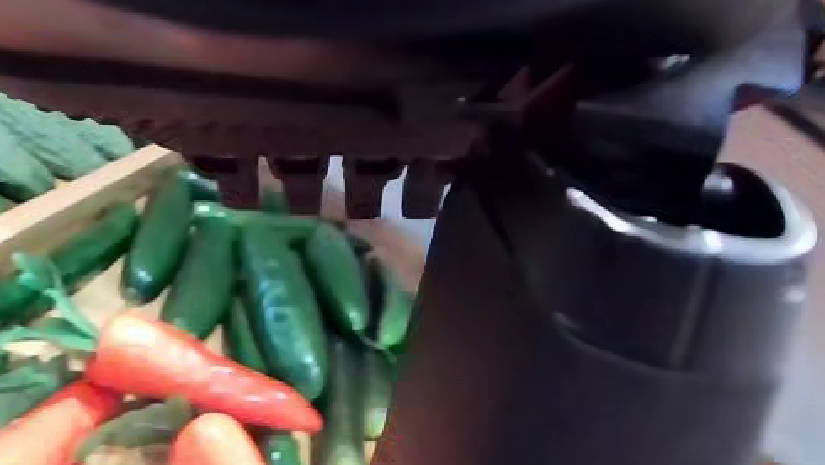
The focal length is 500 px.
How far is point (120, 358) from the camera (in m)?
0.26
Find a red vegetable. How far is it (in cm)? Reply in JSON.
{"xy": [145, 358], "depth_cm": 26.4}
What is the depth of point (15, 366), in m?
0.26
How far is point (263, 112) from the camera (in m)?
0.06
